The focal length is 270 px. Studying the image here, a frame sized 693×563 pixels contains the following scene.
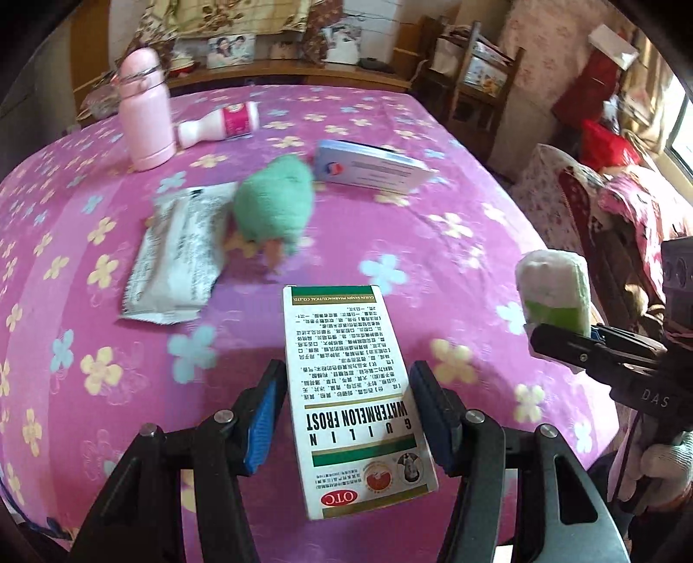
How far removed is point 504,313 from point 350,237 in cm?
15.4

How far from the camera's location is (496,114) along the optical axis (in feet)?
3.494

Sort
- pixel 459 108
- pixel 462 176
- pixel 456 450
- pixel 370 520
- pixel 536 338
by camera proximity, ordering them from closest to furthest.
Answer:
pixel 456 450
pixel 370 520
pixel 536 338
pixel 462 176
pixel 459 108

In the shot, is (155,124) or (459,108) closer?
(155,124)

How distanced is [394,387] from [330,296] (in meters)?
0.051

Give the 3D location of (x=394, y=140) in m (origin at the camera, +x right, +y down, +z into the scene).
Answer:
(0.077, -0.249, 0.365)

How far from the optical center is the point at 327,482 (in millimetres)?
75

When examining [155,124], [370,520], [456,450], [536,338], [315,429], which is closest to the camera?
[456,450]

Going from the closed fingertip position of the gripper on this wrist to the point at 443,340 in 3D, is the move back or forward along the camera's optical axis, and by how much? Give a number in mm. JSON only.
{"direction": "forward", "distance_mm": 53}

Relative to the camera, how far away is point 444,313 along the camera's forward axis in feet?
0.646

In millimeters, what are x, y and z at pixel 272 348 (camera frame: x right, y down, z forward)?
(-46, 32, 160)

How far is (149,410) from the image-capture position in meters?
0.120

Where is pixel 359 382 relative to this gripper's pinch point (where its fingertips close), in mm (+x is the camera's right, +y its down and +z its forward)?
(6, -1, -29)

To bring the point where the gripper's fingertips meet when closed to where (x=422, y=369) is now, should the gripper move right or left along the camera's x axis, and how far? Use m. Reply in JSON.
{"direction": "right", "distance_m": 0.032}

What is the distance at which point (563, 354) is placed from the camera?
0.116 m

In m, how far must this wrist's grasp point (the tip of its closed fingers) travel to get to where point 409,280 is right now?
0.105

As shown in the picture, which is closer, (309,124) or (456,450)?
(456,450)

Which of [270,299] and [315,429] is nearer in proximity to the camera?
[315,429]

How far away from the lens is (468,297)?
0.211 metres

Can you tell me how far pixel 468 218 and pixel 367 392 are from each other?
0.259 metres

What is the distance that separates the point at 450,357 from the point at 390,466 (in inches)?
4.45

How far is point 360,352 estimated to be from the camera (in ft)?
0.362

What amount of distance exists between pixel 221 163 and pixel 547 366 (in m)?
0.407

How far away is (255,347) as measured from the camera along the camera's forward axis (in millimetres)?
158

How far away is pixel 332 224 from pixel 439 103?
1.354 m

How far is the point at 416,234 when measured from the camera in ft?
0.790

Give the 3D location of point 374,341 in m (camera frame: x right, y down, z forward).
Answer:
(0.013, 0.019, 0.115)
